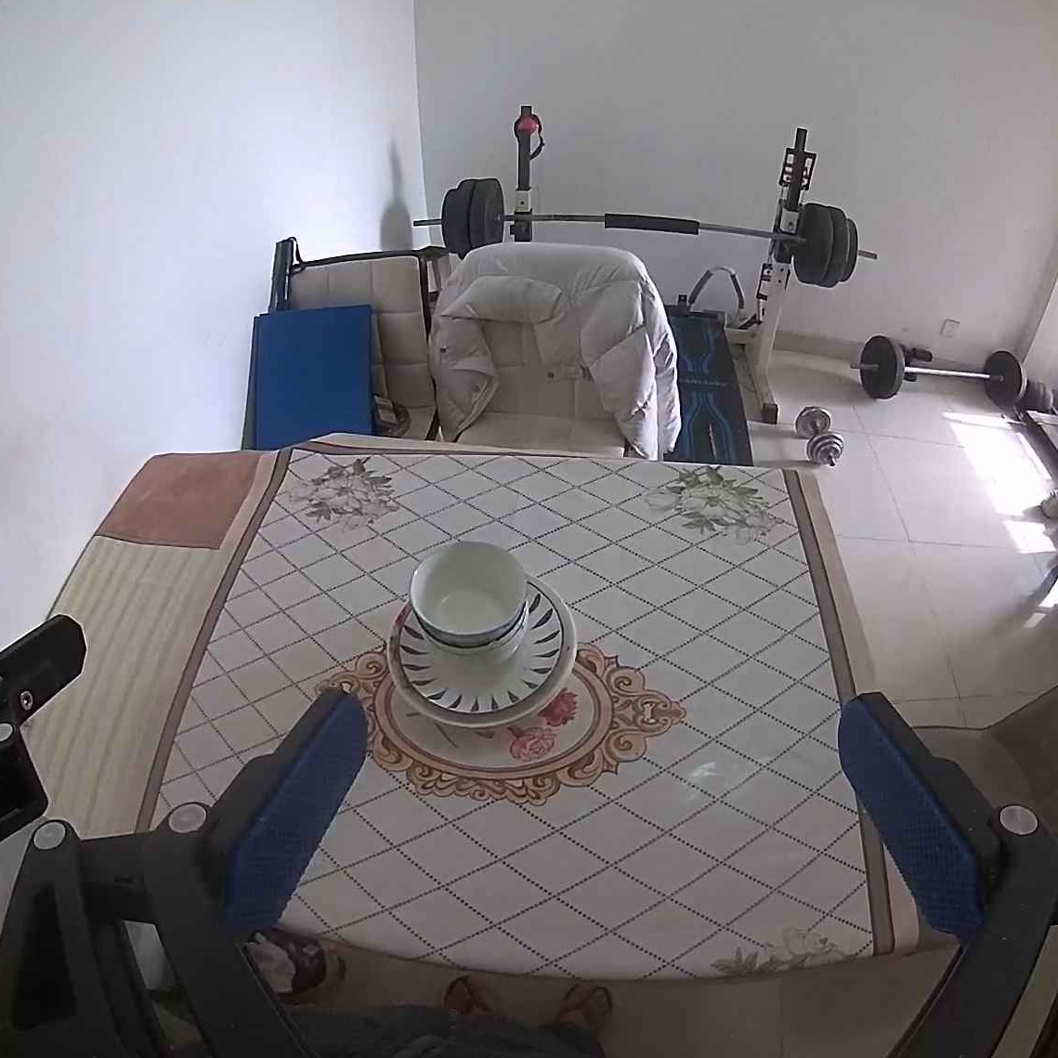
Q1. Where should a highlight box go to cover the diamond-patterned cloth at pixel (715, 854), left or right?
A1. right

Q2. Sliding the diamond-patterned cloth at pixel (715, 854) straight sideways out of the frame, which way is the longer trip, right or left?
A2. left

